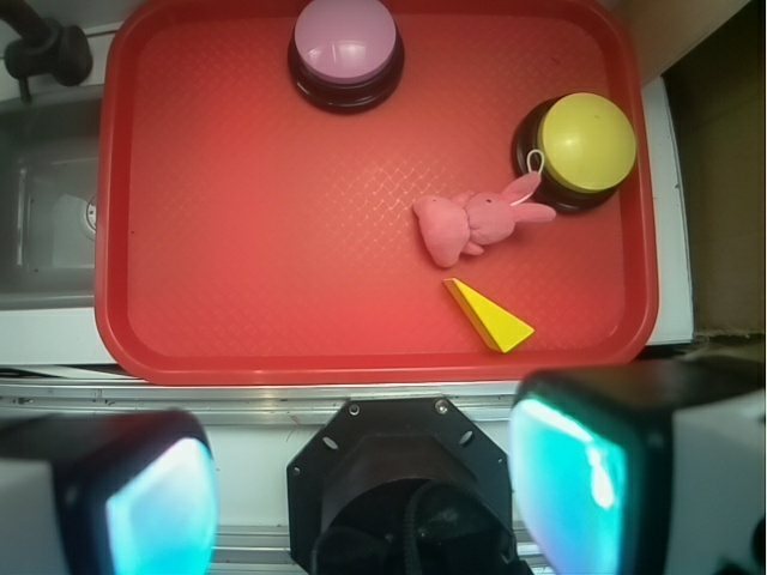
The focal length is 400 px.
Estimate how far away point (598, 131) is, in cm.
26.3
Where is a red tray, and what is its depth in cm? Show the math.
Location: (239, 264)
Edges: (98, 192), (650, 192)
Size in the image = 650 − 98 = 552 px
Real size ≈ 41.7 cm
Distance = focal length × real size ÷ size in the image = 400 × 41.7 ÷ 552 = 30.2 cm
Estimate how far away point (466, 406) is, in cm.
28.7
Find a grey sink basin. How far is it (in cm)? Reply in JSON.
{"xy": [42, 216], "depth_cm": 29.3}
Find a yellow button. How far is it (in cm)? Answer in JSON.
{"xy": [581, 146], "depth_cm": 26.4}
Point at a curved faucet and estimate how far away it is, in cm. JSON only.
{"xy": [42, 47], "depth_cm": 26.6}
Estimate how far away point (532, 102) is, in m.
0.30
